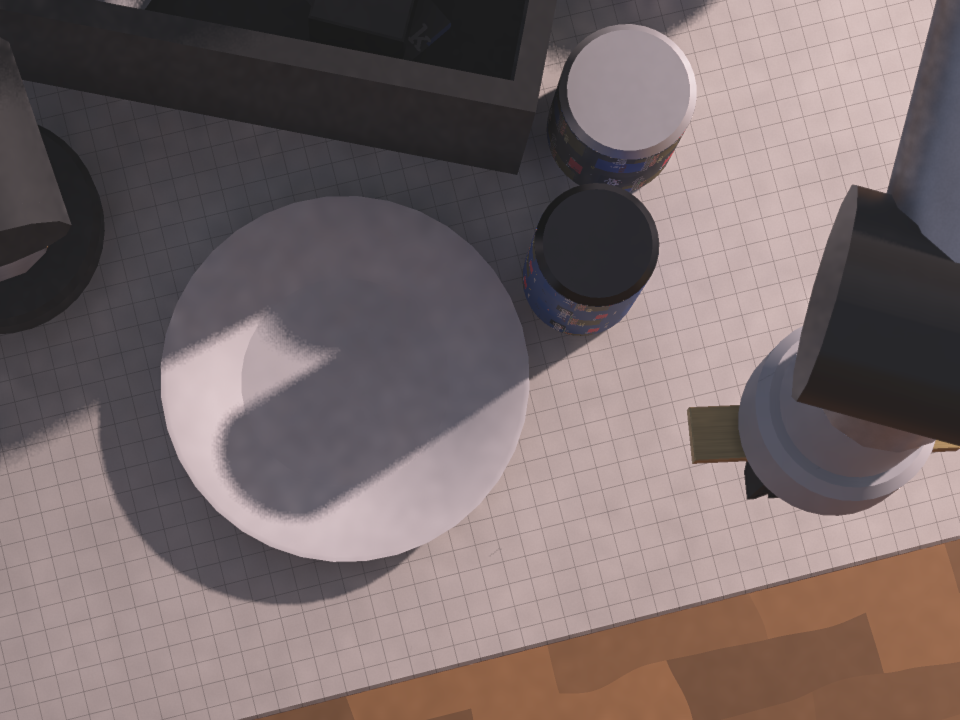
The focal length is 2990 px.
Operator: Work out how far the plate at (345, 378) is from the camera's viewpoint.
Robot: The camera is 5 feet from the plate at (345, 378).
Operator: Guess how far the can at (589, 258) is from the lens.
Robot: Roughly 5 feet.
Operator: Tell me which of pixel (853, 315) and pixel (802, 295) sits nearer to the lens.
Robot: pixel (853, 315)
Operator: in the picture how much farther away pixel (913, 621) is than pixel (681, 61)
Robot: About 3 feet.
Operator: Judging from the image, how far is the can at (589, 258) from pixel (837, 325)?
Robot: Somewhere around 2 feet.
Operator: From the camera's point of view, is pixel (516, 31) more than 11 feet away?
Robot: No
Operator: Is pixel (363, 535) nearer the camera than pixel (837, 325), or is it the reverse?
Robot: The nearer one is pixel (837, 325).
Operator: how far pixel (913, 621) from the plate at (345, 378)
Robot: The distance is about 3 feet.
